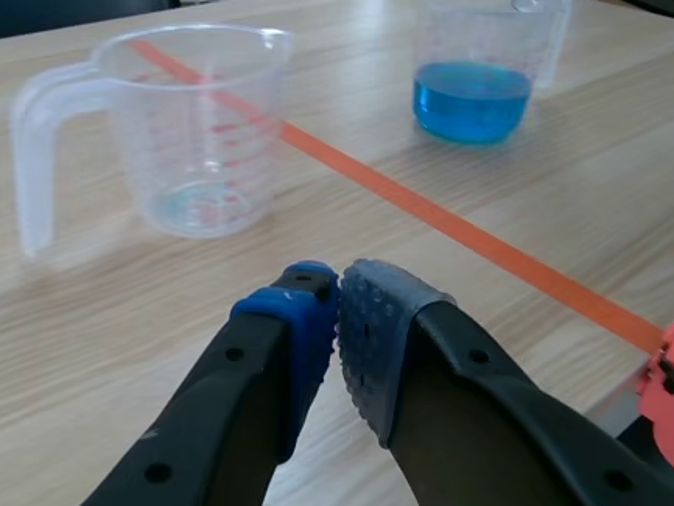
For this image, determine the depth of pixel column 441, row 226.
340 millimetres
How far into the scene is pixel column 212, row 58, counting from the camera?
323 millimetres
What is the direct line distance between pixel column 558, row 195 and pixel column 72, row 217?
280 millimetres
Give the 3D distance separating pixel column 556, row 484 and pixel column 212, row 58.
299 millimetres
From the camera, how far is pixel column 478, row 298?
289 millimetres
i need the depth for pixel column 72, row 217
323 millimetres
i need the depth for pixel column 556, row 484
67 millimetres
